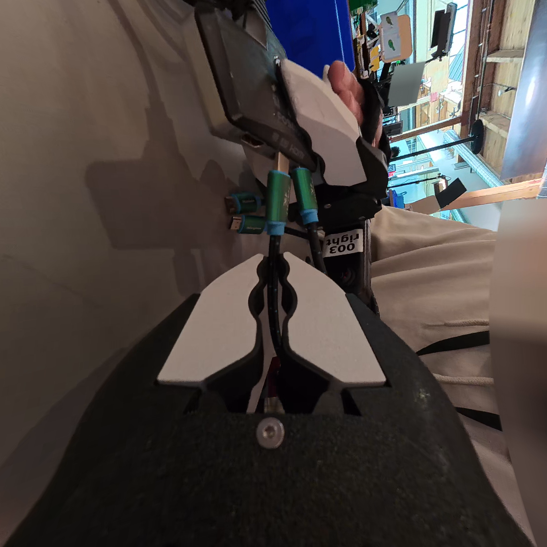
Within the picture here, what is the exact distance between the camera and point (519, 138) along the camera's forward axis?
310.5 centimetres

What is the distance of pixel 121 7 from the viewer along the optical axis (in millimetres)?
137

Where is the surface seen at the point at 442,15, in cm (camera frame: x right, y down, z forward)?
(133.1, -203.5, 181.3)

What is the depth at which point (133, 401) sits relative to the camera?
0.192 ft

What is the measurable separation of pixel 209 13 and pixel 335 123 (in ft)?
0.24

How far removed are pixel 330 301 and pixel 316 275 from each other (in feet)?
0.06

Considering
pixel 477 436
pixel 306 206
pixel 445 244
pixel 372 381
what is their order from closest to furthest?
pixel 372 381, pixel 306 206, pixel 477 436, pixel 445 244

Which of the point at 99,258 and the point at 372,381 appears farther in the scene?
the point at 99,258

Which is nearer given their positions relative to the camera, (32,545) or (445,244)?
(32,545)

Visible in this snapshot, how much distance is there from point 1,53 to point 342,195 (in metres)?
0.19

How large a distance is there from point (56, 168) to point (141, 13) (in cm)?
13.0

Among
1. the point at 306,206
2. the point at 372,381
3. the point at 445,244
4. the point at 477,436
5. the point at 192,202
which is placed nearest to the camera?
the point at 372,381

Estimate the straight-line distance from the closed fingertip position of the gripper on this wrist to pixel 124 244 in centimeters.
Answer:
8.4

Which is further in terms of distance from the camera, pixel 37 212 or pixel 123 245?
pixel 123 245

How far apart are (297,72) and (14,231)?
0.454 feet

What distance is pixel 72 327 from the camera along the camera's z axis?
0.10 metres

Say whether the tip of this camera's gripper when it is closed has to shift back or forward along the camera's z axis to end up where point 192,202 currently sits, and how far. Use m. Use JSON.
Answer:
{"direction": "forward", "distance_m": 0.033}

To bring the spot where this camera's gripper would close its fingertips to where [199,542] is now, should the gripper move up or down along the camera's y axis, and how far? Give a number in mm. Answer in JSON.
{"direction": "down", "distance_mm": 52}

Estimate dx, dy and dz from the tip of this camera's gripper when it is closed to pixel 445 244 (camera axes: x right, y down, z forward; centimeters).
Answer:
(30.6, -4.2, 26.3)

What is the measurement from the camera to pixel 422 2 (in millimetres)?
4132

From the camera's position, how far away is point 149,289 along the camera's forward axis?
0.14 m

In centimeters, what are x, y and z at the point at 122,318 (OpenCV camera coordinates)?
(-8.1, 2.4, 12.4)

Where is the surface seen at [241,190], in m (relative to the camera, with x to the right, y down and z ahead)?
(-0.033, -0.086, 0.238)

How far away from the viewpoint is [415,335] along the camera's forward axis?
14.17 inches

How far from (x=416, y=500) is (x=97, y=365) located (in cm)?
13.2

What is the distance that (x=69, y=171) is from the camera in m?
0.11

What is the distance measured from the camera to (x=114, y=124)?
12.8 centimetres
